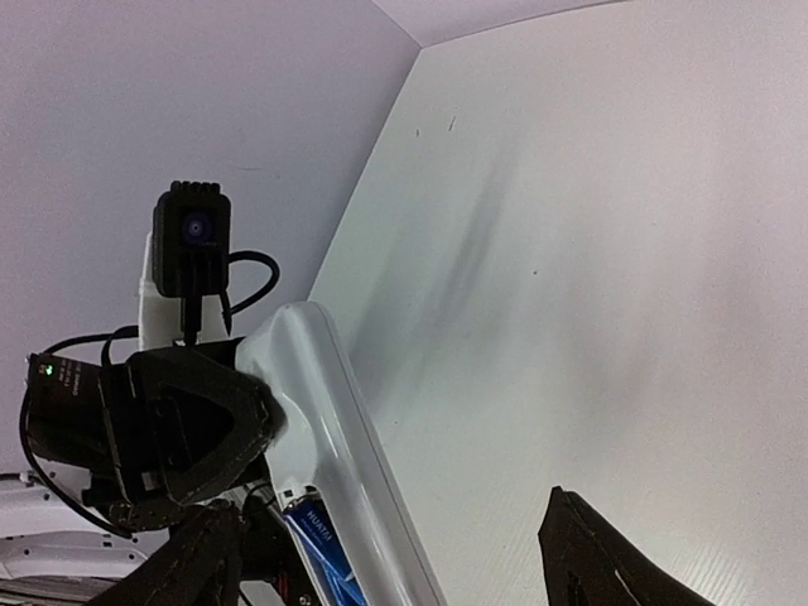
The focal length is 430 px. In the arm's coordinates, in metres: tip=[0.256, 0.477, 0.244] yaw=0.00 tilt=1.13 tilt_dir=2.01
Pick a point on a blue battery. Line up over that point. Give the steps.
Blue battery: pixel (316, 552)
Going straight down, the gripper lands at: (627, 498)
Error right in the picture ≈ -0.040 m
Error up in the picture ≈ -0.009 m
Picture right, in the arm's axes = (cos(yaw), sin(yaw)) = (cos(0.00), sin(0.00)) = (1.000, 0.000)
Picture up, in the arm's axes = (-sin(yaw), cos(yaw)) = (0.000, 1.000)
Move = error right * picture right + error up * picture up = -0.040 * (1.000, 0.000) + (-0.009) * (0.000, 1.000) = (-0.040, -0.009) m
Goal = tip + move = (0.256, 0.477) + (-0.040, -0.009) = (0.216, 0.468) m
Length of the move = sqrt((-0.040)^2 + (-0.009)^2) = 0.041 m
Lined up before the move (within 0.02 m)? 0.041 >= 0.02, so no
